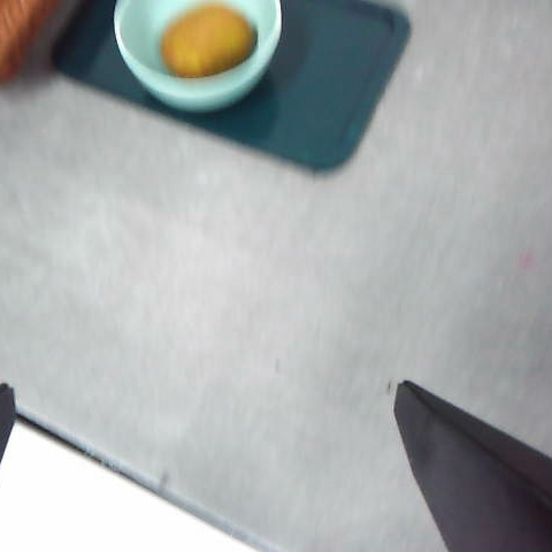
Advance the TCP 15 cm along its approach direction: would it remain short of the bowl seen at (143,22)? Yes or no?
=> Yes.
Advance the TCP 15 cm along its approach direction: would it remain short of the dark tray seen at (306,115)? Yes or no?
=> Yes.
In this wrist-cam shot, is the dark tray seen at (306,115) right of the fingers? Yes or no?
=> Yes.
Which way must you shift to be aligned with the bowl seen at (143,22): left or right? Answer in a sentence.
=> To line up with the bowl seen at (143,22), the gripper must shift left.
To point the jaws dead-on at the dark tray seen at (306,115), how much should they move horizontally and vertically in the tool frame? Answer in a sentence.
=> To line the gripper up with the dark tray seen at (306,115) in its own frame, it should move 7.9 cm to the right and 4.1 cm up.
